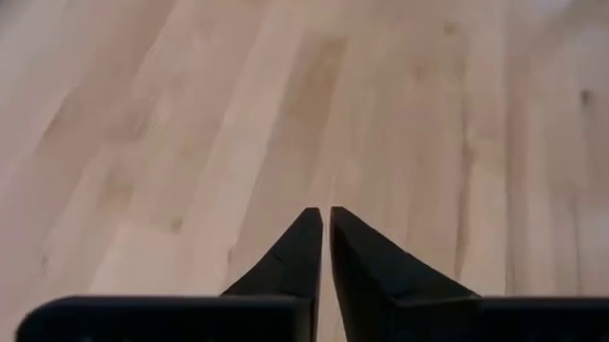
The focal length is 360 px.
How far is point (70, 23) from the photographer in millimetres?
343

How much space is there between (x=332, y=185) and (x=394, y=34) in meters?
0.204

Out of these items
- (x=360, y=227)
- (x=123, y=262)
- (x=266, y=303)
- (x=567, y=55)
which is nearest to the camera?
(x=266, y=303)

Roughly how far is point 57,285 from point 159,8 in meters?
0.281

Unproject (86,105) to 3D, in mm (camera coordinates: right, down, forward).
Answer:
(-197, -59, 314)

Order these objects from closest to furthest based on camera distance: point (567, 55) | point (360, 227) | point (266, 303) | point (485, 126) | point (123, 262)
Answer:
point (266, 303), point (360, 227), point (123, 262), point (485, 126), point (567, 55)

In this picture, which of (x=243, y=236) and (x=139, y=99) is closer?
(x=243, y=236)

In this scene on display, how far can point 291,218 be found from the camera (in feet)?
1.008

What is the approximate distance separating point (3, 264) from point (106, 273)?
7.4 centimetres

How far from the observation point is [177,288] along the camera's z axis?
27.1cm

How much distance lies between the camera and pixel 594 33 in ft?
1.534

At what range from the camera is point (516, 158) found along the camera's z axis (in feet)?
1.216

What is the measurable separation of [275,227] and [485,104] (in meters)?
0.268

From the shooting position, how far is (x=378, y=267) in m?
0.069

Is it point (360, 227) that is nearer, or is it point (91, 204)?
point (360, 227)

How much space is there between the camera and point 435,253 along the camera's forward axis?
31.7cm

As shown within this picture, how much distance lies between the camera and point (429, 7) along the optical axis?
436 millimetres

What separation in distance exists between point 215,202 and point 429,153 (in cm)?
21.0

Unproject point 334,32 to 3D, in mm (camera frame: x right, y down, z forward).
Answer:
(33, -154, 395)

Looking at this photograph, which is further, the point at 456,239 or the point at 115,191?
the point at 456,239

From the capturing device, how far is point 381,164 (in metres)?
0.342

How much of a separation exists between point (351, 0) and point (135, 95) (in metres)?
0.266

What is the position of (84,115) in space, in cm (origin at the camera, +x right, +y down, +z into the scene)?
(-19.7, -5.0, 31.0)
